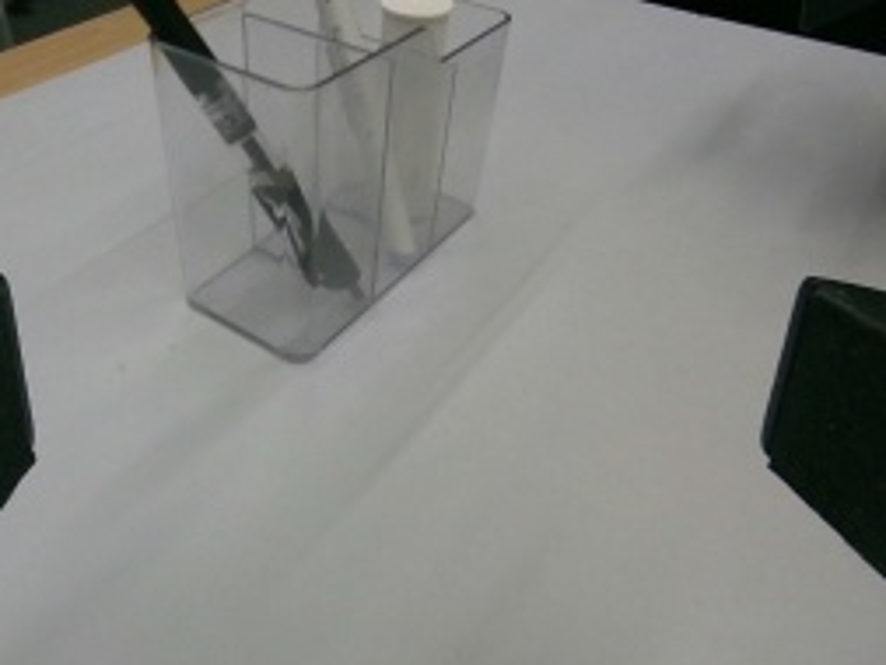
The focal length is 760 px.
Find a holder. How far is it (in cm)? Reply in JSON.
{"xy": [320, 201], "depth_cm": 22.9}
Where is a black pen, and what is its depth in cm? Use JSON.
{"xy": [327, 264], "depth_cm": 24.9}
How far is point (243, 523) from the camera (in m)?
0.220
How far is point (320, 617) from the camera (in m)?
0.199
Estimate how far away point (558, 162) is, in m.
0.371
